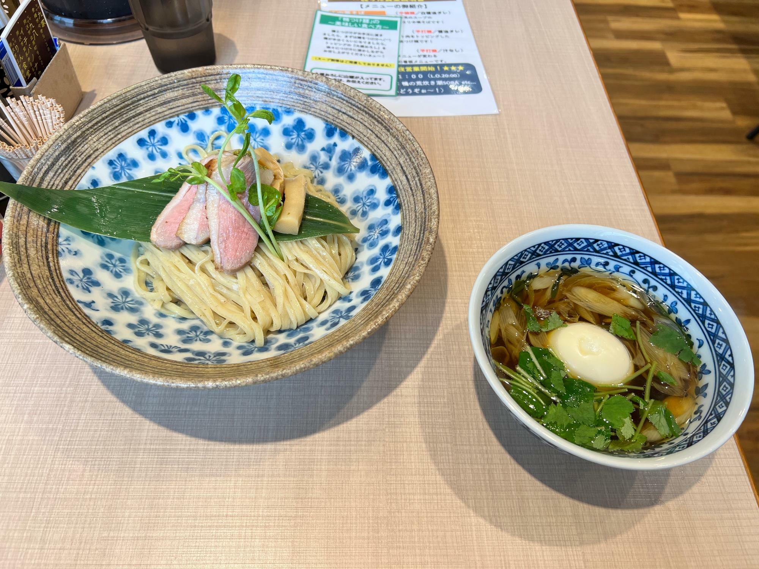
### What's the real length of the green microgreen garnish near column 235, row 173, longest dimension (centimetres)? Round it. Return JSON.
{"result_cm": 11}

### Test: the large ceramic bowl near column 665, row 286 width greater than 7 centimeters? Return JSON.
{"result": true}

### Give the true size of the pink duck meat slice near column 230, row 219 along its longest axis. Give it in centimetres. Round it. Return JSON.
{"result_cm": 7}

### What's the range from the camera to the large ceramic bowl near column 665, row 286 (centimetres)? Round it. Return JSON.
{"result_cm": 37}

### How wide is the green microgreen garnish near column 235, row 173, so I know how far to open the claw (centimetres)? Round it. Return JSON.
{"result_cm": 6}

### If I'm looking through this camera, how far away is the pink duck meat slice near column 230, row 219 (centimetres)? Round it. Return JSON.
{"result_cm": 40}

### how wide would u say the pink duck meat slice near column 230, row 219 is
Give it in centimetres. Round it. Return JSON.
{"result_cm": 3}

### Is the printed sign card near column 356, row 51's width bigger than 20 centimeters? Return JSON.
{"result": false}

